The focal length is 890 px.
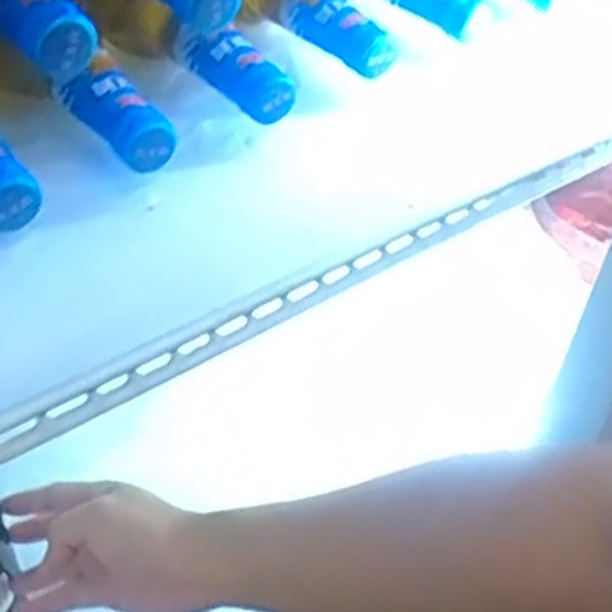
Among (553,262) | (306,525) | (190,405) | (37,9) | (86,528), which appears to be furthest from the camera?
(190,405)

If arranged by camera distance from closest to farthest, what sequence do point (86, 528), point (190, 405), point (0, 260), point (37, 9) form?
point (37, 9)
point (0, 260)
point (86, 528)
point (190, 405)

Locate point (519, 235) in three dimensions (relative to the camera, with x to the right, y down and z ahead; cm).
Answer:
(20.5, -6.7, 85.9)

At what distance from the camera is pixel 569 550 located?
384 millimetres

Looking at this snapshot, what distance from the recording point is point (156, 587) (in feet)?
1.668

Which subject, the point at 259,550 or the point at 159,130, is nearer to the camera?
the point at 159,130

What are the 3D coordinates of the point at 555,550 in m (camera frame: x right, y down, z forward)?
(0.108, 0.106, 0.388)

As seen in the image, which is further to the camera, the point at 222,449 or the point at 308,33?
the point at 222,449

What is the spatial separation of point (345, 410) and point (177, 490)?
0.661ft

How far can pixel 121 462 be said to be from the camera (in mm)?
948

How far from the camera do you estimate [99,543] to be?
508 mm

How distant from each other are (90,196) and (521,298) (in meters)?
0.562

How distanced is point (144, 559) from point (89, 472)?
0.456 meters

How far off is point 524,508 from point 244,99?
241 millimetres

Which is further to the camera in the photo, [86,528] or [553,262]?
[553,262]

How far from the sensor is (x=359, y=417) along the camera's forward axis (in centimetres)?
99.2

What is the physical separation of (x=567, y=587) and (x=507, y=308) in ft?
1.802

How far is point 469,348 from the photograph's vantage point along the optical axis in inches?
37.50

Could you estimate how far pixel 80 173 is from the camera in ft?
1.488

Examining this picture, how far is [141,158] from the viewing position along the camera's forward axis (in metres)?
0.421

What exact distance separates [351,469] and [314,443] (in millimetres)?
52

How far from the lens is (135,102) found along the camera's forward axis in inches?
16.78

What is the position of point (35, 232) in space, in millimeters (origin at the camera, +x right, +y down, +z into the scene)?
(-129, -35, 424)
